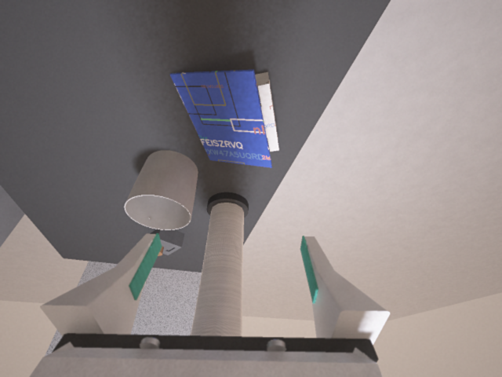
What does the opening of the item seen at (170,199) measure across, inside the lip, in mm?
97
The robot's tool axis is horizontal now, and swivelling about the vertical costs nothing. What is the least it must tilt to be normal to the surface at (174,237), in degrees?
0
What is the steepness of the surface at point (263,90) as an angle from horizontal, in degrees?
0
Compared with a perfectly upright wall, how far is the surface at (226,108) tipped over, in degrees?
70
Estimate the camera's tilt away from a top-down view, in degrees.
51
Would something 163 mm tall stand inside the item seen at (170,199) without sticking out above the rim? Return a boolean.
False
